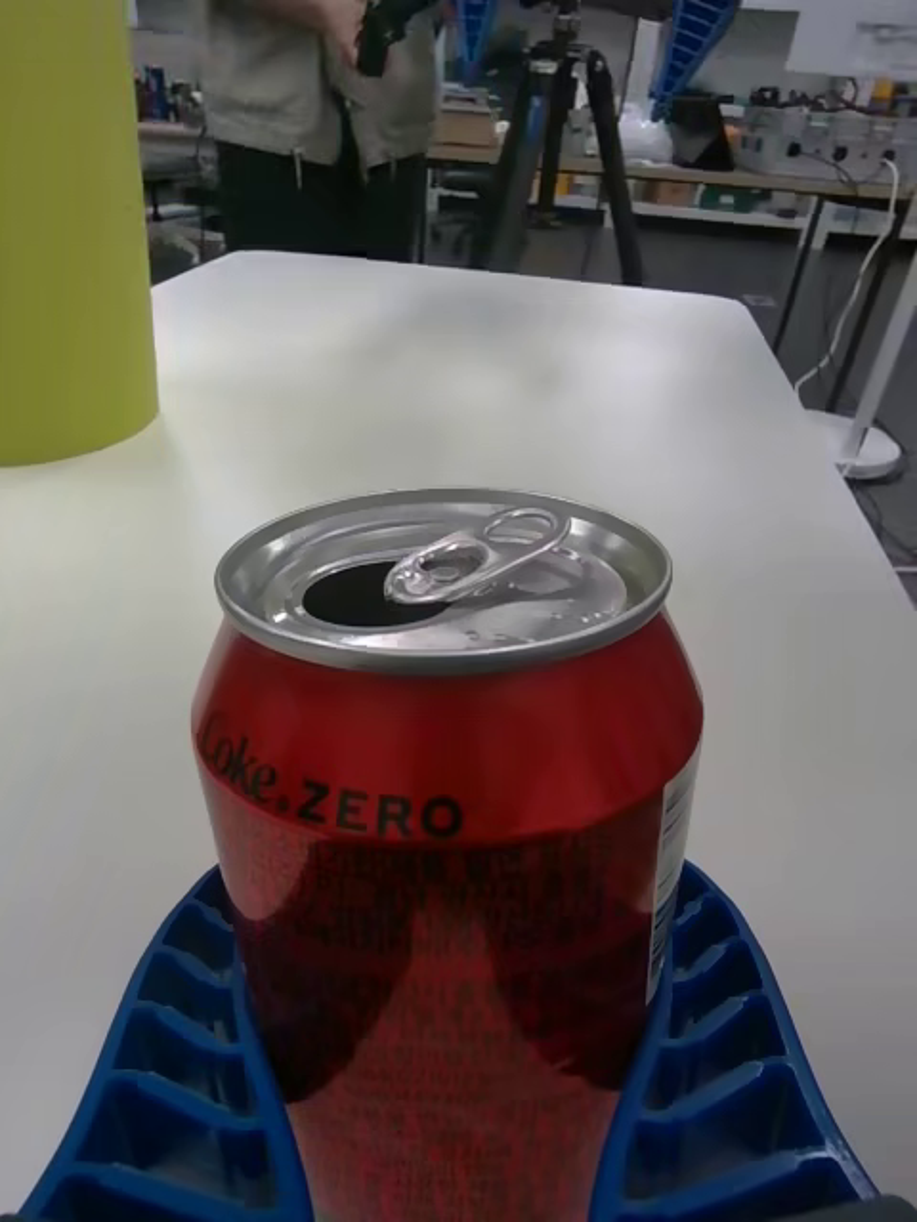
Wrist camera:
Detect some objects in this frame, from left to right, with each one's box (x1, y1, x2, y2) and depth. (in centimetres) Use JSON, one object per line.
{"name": "yellow-green cylinder", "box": [0, 0, 157, 466], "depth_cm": 40.8}
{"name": "black tripod", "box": [470, 0, 644, 286], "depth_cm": 119.8}
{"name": "clear plastic bag", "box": [619, 103, 672, 164], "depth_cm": 223.6}
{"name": "white round stand base", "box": [806, 411, 902, 481], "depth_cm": 229.2}

